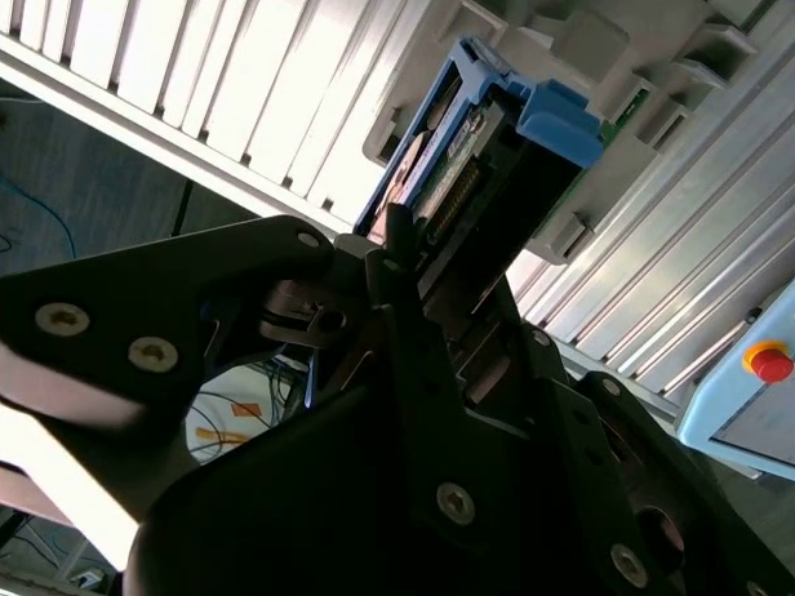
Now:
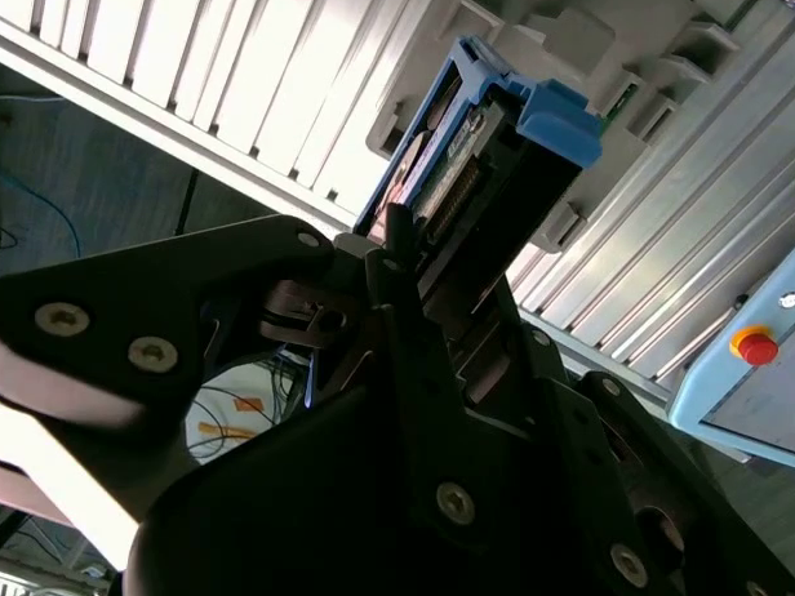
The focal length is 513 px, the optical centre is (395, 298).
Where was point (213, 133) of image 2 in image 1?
[203, 140]
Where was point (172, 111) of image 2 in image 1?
[159, 117]
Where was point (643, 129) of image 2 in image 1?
[653, 136]
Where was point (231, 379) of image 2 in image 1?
[229, 385]
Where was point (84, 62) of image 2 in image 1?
[67, 66]
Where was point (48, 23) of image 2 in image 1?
[28, 25]
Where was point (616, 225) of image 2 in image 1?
[624, 235]
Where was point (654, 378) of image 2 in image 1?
[662, 393]
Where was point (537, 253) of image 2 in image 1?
[541, 264]
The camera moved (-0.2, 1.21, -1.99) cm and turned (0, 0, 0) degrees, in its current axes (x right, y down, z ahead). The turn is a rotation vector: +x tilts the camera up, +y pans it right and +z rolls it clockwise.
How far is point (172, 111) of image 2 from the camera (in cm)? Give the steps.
Same point in image 1: (159, 117)
Lens distortion: small
With the camera's turn undone = (159, 117) rotated by (0, 0, 0) degrees = (159, 117)
Shift in x = 159 - 172 = -13 px
Pixels from centre = 159 - 395 = -236 px
Depth = (focal length · move right - pixels from centre · move ahead) / shift = (513 · (-0.2) - (-236) · (-1.99)) / (-13) = (-102.6 - 469.64) / (-13) = -572.24 / (-13) = 44.0 cm
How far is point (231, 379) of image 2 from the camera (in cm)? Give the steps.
Same point in image 1: (229, 385)
Lens distortion: small
With the camera's turn undone = (229, 385) rotated by (0, 0, 0) degrees = (229, 385)
Shift in y = 385 - 379 = 6 px, too small to triangulate
Estimated depth ≈ 151.8 cm
